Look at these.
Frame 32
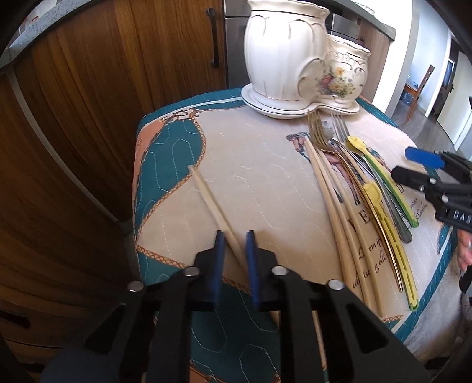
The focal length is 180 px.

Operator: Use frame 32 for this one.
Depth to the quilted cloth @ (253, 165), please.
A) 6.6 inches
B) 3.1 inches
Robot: A) 6.6 inches
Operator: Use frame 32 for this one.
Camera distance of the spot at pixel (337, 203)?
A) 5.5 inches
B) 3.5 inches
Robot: A) 5.5 inches
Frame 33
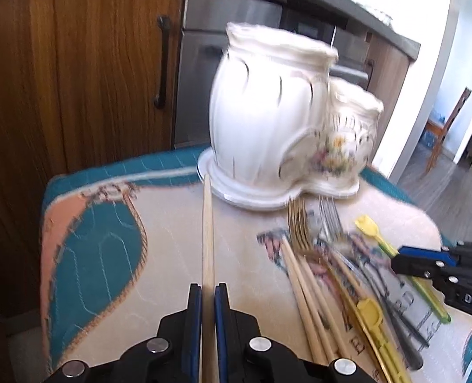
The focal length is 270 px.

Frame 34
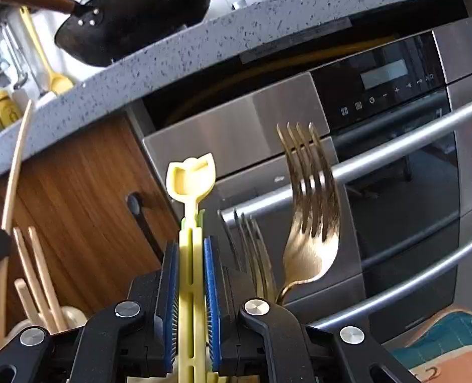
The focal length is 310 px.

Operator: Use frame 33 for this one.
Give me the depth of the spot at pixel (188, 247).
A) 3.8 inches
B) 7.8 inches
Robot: B) 7.8 inches
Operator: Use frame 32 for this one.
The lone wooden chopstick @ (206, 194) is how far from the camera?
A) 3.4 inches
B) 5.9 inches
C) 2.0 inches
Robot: B) 5.9 inches
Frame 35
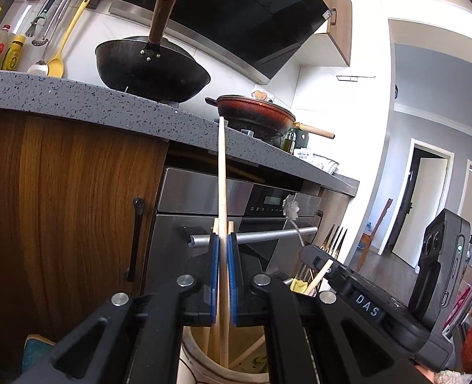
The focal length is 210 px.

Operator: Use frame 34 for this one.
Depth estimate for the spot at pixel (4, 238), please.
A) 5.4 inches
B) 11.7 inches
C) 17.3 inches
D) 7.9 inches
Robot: A) 5.4 inches
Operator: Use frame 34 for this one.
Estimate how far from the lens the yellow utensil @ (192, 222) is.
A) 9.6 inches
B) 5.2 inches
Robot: B) 5.2 inches
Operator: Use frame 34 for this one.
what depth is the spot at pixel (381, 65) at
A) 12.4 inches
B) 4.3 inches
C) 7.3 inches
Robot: A) 12.4 inches
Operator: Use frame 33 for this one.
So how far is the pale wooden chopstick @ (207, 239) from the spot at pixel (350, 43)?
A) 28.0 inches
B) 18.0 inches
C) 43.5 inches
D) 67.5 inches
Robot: A) 28.0 inches
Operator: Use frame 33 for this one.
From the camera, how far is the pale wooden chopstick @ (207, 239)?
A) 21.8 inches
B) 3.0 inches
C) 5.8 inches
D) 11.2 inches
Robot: C) 5.8 inches
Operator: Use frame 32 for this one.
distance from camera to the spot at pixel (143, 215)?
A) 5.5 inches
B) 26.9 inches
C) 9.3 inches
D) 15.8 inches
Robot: A) 5.5 inches
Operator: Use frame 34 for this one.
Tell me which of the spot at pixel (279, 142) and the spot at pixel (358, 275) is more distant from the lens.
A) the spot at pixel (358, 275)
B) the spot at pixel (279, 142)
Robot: A) the spot at pixel (358, 275)
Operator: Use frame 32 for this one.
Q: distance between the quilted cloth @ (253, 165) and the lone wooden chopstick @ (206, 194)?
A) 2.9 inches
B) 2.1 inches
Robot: B) 2.1 inches
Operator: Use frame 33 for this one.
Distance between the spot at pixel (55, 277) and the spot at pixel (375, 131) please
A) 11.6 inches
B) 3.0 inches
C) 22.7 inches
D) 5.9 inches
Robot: A) 11.6 inches
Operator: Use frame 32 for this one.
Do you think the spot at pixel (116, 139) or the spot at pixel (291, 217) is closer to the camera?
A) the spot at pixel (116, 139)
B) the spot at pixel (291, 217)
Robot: B) the spot at pixel (291, 217)
